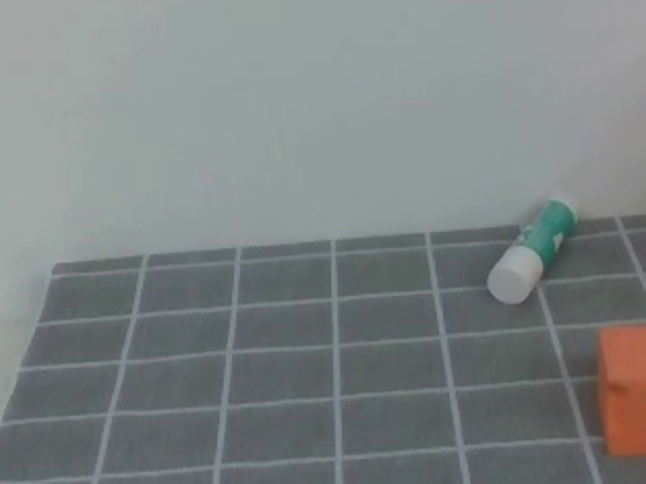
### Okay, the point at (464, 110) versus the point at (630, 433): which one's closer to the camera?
point at (630, 433)

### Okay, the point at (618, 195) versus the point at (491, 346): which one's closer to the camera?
point at (491, 346)

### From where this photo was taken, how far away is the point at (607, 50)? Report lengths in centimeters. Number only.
61.5

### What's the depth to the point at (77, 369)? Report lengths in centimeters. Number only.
58.3

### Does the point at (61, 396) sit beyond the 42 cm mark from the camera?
Yep.

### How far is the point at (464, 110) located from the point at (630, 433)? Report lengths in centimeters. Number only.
20.7

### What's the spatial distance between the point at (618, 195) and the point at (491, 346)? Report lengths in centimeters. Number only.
13.7

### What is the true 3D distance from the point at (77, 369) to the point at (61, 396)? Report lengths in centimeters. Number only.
2.0

